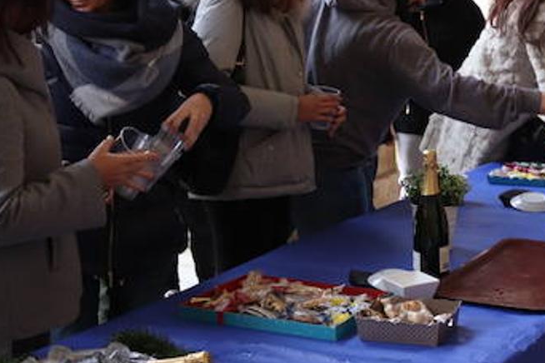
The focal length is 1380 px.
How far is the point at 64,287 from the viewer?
2860 mm

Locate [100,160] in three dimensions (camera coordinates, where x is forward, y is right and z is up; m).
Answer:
(2.79, -0.34, 0.04)

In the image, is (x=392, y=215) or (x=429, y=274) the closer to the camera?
(x=429, y=274)

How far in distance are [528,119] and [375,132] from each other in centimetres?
81

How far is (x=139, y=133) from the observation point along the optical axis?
3.00 meters

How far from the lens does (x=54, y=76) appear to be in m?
3.36

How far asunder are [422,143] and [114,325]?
121 inches

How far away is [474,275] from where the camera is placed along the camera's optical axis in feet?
10.5

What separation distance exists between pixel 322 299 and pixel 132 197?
1.75 feet

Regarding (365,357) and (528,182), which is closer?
(365,357)

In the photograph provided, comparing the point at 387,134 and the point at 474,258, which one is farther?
the point at 387,134

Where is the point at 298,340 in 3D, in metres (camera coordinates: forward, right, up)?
(2.65, 0.05, -0.31)

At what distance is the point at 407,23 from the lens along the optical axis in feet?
15.3

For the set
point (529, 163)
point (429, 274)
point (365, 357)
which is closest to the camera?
point (365, 357)

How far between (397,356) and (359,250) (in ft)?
2.84

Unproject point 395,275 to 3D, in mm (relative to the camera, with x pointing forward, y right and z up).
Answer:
(2944, 263, -201)

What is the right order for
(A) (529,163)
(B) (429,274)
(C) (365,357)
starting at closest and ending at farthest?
(C) (365,357) → (B) (429,274) → (A) (529,163)

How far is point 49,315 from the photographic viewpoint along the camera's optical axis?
283 cm

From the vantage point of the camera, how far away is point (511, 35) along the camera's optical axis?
4882mm

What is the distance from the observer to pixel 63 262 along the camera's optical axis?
9.40 feet

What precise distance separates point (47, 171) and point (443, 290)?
0.91m

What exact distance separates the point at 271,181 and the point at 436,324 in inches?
47.3

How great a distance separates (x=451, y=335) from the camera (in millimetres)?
2712
